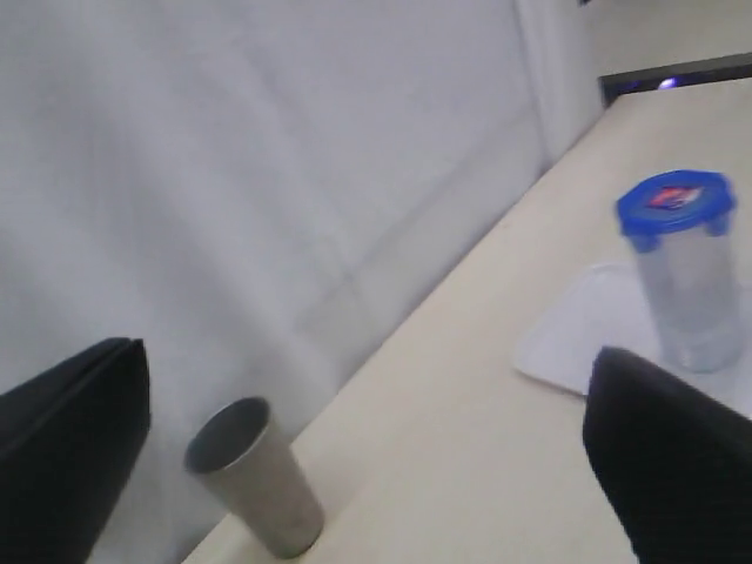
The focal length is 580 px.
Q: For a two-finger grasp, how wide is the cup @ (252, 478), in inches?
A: Approximately 3in.
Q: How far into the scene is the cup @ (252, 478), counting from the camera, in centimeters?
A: 51cm or so.
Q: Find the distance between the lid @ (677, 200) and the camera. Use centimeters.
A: Close to 48cm.
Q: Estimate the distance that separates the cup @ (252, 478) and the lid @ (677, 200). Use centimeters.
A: Looks like 43cm.
